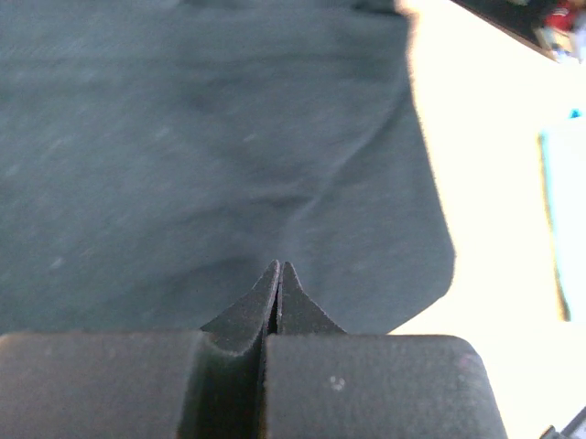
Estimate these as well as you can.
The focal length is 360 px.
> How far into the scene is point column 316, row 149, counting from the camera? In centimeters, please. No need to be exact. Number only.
21
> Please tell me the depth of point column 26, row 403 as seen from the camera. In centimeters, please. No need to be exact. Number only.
3
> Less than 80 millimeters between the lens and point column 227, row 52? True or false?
false
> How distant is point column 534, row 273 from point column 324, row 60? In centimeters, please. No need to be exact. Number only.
28
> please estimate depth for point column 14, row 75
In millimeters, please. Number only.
140
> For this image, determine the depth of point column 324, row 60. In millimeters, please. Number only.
201
